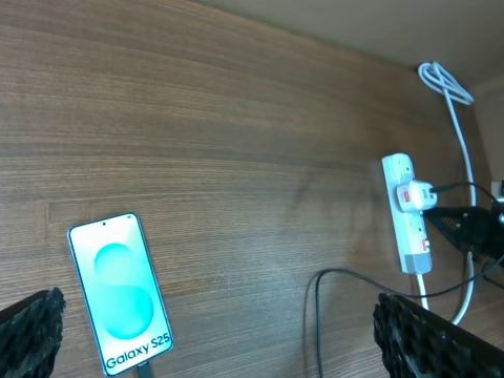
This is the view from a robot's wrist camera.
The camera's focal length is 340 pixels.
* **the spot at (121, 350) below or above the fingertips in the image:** below
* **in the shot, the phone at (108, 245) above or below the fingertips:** above
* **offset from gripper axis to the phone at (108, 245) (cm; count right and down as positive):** [-11, 12]
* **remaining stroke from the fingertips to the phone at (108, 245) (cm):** 21
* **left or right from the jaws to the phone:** left
